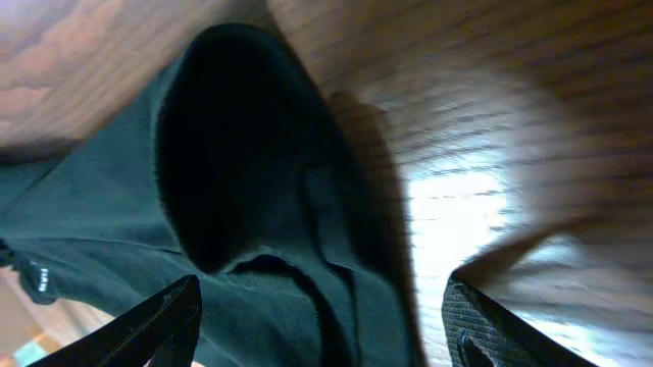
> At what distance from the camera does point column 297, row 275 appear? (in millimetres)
111
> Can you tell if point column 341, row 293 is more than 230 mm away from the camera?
no
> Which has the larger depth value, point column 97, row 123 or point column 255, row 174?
point column 97, row 123
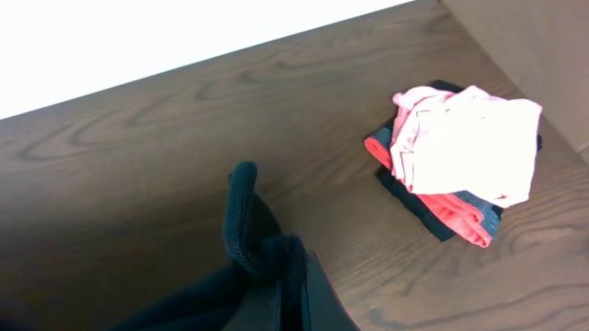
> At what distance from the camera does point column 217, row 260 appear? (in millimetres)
435
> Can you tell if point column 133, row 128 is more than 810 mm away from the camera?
no
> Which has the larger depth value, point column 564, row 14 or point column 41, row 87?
point column 41, row 87
